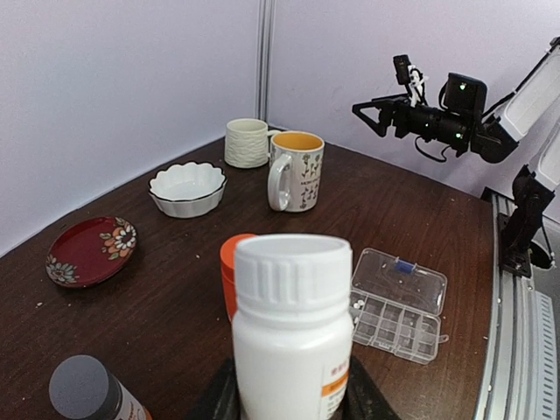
- Determine whether pixel <252, 80> is positioned at a distance of less than 400 millimeters from the camera.
[a] No
[b] Yes
- [a]
- Calculate the distance from pixel <343, 350> to pixel <252, 80>.
[a] 1559 millimeters
[b] 509 millimeters
[c] 891 millimeters
[d] 291 millimeters
- [c]
- In this picture, how far from the camera is pixel <332, 326>?
[a] 64 millimeters
[b] 34 millimeters
[c] 122 millimeters
- [a]
- Pixel <86, 369> is less than 90 millimeters from camera, true?
[a] No
[b] Yes
- [a]
- Estimate the true distance between pixel <251, 141> and pixel <76, 245>.
[a] 734 millimeters
[b] 208 millimeters
[c] 390 millimeters
[d] 110 millimeters
- [c]
- Please tell me the depth of pixel <343, 350> as seen from the camera.
[a] 38 millimeters
[b] 66 millimeters
[c] 113 millimeters
- [b]
- I'd like to know the distance between pixel <332, 326> and pixel <497, 369>.
[a] 205 millimeters
[b] 364 millimeters
[c] 1155 millimeters
[d] 649 millimeters
- [b]
- What's the z-distance of pixel <497, 369> from the camera?
[a] 150 millimeters
[b] 271 millimeters
[c] 490 millimeters
[d] 884 millimeters
- [b]
